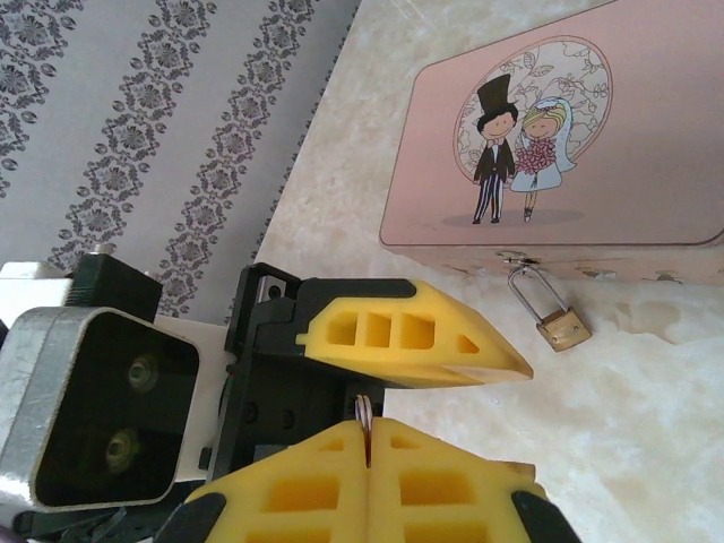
I'd like to know the distance between the spot at pixel x=476, y=510 and the spot at pixel x=94, y=438.
A: 43 millimeters B: 87 millimeters
Answer: B
Estimate depth: the spot at pixel x=476, y=510.
A: 60 millimeters B: 124 millimeters
Answer: A
How far does the camera sit from the spot at pixel x=235, y=315?
A: 91 millimeters B: 163 millimeters
Answer: B
